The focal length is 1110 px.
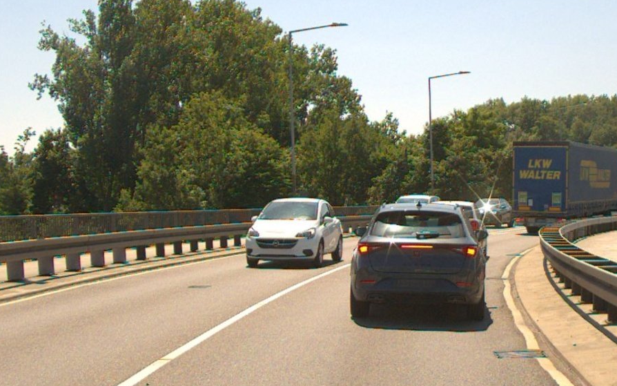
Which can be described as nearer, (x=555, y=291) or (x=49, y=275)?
(x=555, y=291)

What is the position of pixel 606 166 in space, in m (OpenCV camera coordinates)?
(15.63, -1.30, 57.90)

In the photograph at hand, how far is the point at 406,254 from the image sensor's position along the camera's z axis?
13.3 meters

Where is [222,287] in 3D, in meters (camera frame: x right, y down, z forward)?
(-1.47, 1.55, 19.25)

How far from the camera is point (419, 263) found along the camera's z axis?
13.2 m

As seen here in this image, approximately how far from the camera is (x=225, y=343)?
1169 cm

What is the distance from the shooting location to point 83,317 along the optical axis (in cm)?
1440

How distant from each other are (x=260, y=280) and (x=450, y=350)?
32.2 feet

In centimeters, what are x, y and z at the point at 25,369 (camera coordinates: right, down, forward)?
(-248, 148, 990)

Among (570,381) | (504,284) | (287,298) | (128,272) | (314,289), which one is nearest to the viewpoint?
(570,381)

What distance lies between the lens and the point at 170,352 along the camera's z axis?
36.3 ft

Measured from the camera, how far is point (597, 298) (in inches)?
543

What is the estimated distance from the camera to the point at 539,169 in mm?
49401

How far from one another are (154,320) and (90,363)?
12.3 ft

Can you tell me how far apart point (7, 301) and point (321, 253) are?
986cm

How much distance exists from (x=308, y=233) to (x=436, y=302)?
39.2ft

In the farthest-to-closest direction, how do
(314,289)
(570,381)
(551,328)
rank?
(314,289) > (551,328) > (570,381)

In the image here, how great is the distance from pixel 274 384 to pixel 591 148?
155 ft

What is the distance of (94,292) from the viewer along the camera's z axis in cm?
1826

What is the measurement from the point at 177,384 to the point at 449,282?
483 cm

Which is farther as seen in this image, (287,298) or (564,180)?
(564,180)

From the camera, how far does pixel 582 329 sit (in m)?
12.0

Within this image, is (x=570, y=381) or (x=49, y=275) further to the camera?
(x=49, y=275)
